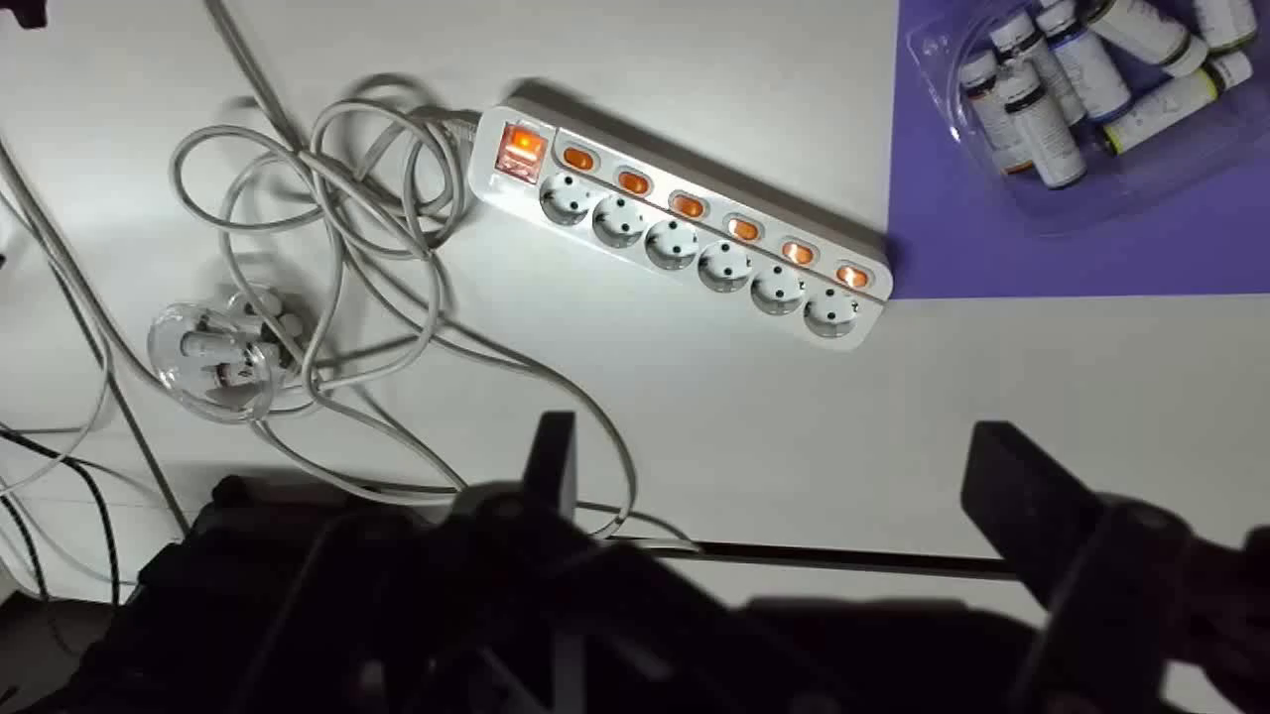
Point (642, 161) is 1.2 inches above the table.
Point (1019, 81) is 1.7 inches above the table.
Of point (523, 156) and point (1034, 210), point (1034, 210) is lower.
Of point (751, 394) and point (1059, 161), point (1059, 161) is higher.
